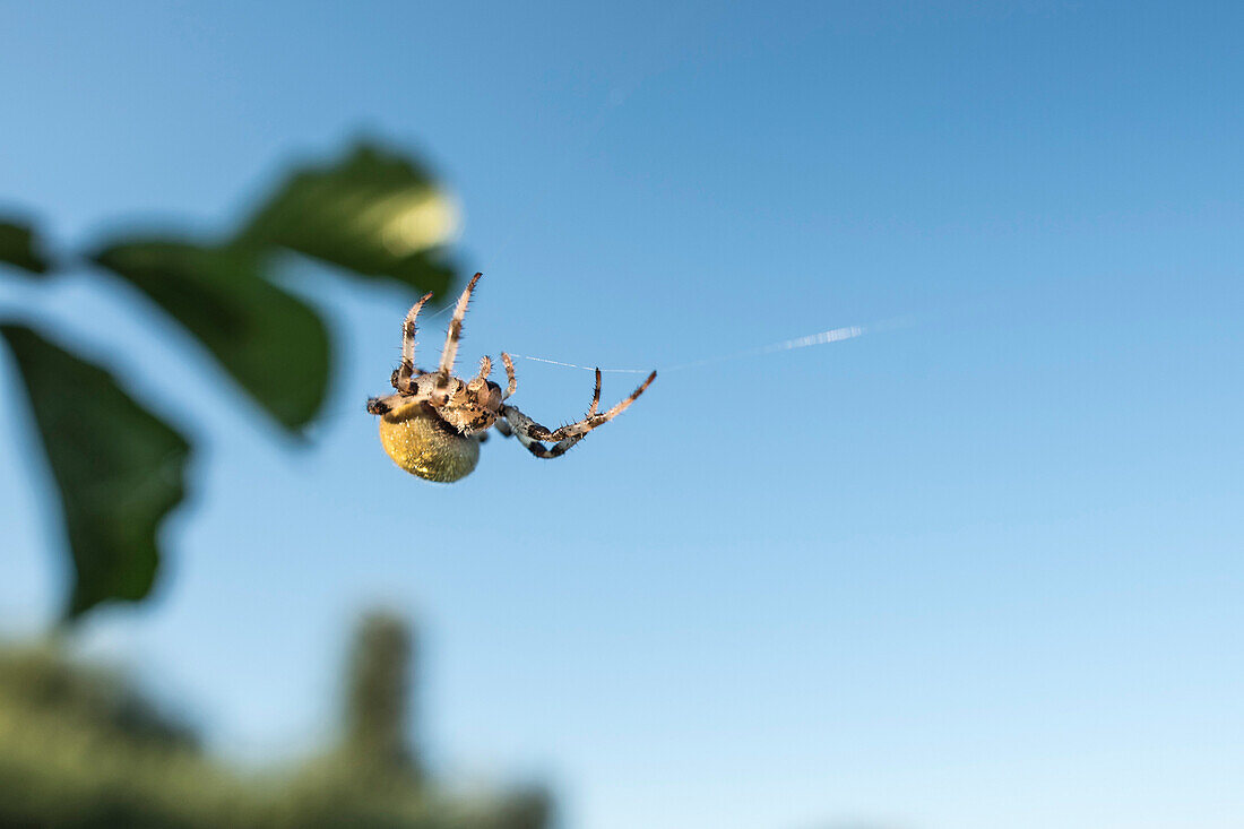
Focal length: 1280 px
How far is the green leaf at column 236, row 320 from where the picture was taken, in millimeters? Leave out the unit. 181
